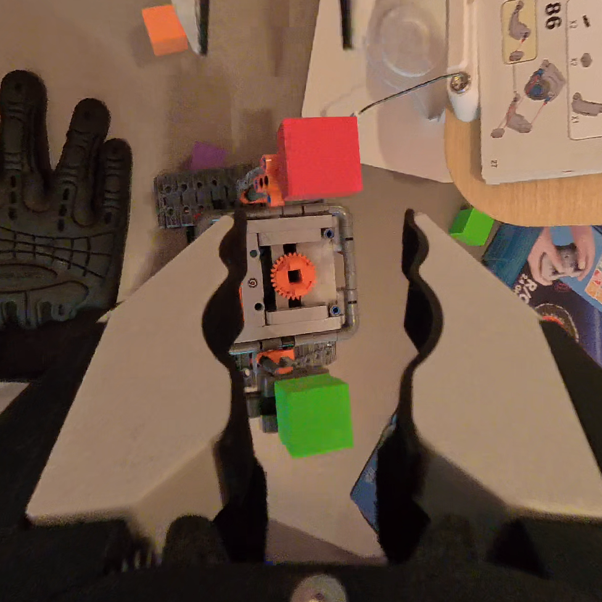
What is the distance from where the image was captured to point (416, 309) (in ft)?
0.348

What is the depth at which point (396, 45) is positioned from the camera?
0.413m

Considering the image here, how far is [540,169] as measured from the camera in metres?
0.248

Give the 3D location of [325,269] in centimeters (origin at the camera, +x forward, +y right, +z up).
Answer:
(31.7, 1.7, 2.2)

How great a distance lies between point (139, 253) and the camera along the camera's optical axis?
0.393m

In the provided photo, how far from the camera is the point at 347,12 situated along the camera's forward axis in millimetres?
164

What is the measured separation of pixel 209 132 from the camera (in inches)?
15.57

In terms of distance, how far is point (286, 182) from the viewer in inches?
6.54

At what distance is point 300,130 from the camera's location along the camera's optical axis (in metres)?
0.160

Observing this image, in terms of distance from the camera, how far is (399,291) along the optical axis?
44.7 cm

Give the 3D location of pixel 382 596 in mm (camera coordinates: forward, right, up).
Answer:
(52, 9, -30)
